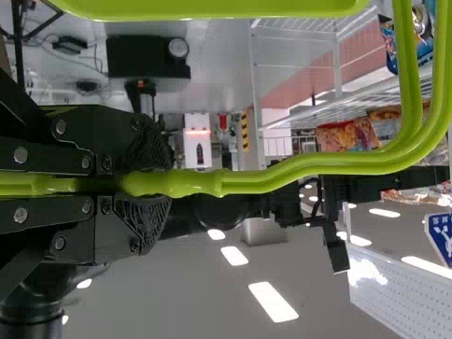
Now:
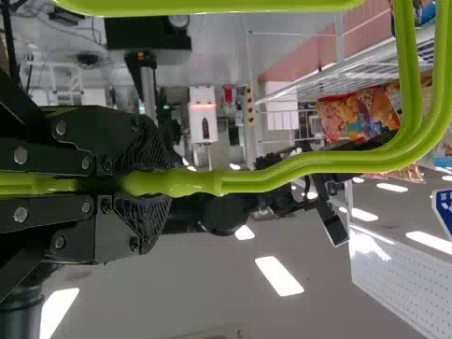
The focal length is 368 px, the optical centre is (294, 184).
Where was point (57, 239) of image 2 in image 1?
on the gripper
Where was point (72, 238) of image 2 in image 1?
on the gripper
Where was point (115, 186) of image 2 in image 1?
on the gripper
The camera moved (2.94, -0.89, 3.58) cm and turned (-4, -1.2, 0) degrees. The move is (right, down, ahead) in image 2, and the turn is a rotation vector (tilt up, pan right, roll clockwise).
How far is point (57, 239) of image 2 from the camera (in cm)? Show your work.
In image 1: it moves with the camera, so can't triangulate
Depth by eye ≈ 13.8 cm
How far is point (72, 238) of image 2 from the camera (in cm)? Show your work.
In image 1: it moves with the camera, so can't triangulate
Depth by eye ≈ 14.3 cm
